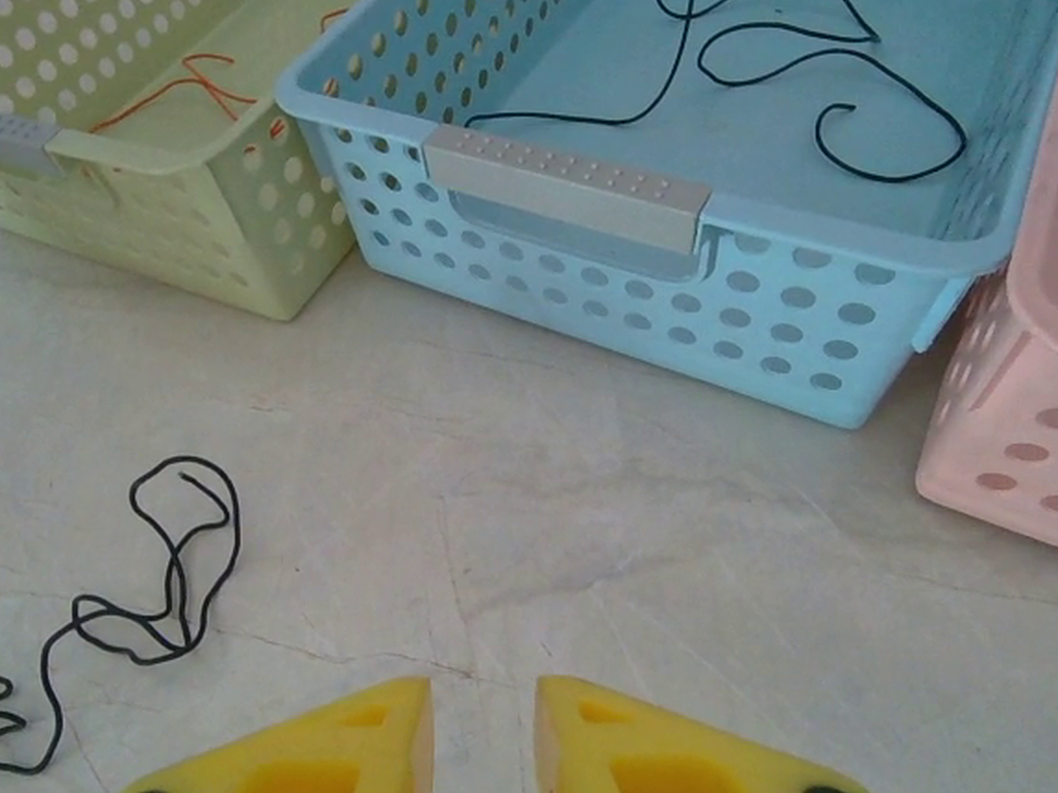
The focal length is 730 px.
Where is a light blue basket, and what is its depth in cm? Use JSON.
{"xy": [690, 239], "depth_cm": 17.7}
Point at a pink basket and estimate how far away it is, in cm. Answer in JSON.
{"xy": [994, 464], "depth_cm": 18.1}
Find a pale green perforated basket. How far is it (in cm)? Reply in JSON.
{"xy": [202, 202], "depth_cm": 23.6}
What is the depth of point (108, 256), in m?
0.313
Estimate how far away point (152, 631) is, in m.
0.219
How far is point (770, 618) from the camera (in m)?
0.199
